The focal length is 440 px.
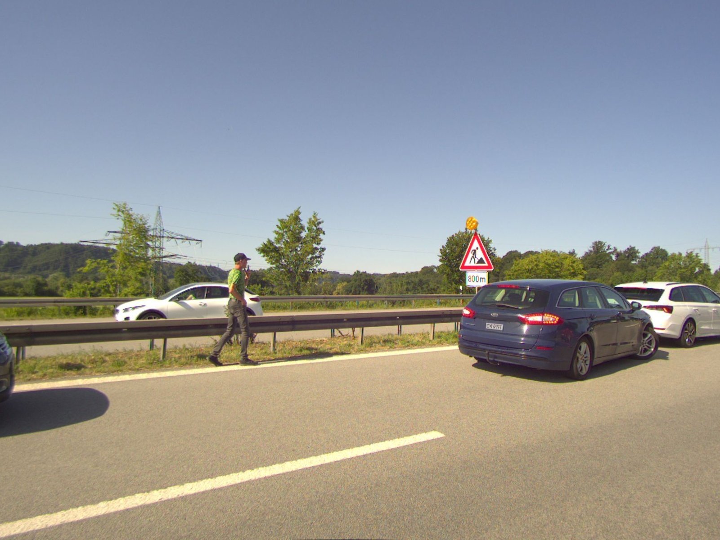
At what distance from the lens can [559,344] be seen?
21.1 feet

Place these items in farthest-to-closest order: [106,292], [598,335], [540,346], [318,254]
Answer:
1. [318,254]
2. [106,292]
3. [598,335]
4. [540,346]

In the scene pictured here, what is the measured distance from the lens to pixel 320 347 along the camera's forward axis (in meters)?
8.40

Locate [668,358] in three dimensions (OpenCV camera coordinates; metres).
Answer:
(5.71, 1.58, 8.37)

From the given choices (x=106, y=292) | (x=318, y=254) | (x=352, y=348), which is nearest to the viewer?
(x=352, y=348)

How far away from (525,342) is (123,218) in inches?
872

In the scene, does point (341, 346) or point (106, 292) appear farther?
point (106, 292)

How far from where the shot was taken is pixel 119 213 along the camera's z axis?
23038 millimetres

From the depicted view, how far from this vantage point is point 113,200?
2244cm

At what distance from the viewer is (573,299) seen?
715 centimetres

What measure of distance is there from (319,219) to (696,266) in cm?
6196

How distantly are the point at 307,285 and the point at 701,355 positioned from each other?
2055 centimetres

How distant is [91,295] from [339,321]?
13922 mm

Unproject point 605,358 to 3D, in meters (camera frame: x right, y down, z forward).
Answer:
(4.53, 1.58, 8.31)

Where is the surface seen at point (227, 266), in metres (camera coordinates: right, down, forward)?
(-2.15, -0.06, 7.11)

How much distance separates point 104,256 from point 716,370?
2401cm

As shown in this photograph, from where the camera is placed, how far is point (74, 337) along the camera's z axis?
6.38 m

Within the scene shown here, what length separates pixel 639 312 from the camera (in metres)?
8.50

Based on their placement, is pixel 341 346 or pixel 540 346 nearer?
pixel 540 346

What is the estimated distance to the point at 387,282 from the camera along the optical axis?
1188 inches

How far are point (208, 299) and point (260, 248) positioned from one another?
15.7 m

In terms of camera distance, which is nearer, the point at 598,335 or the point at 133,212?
the point at 598,335

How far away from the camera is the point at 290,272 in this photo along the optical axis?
1170 inches
